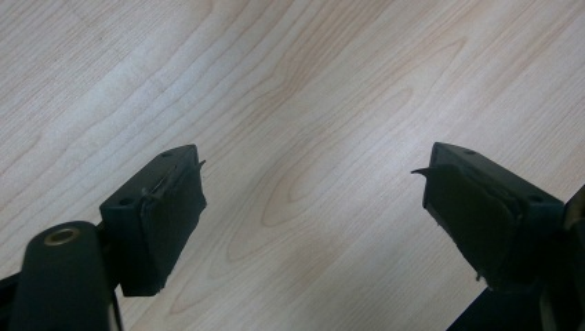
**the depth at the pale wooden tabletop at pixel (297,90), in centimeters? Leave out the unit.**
18.7

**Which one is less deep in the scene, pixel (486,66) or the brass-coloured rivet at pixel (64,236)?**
brass-coloured rivet at pixel (64,236)

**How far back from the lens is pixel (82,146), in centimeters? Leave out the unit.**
17.7

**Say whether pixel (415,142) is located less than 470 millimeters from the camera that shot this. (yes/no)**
yes

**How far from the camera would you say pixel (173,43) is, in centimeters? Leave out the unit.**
18.2

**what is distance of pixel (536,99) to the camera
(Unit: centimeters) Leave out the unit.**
19.8

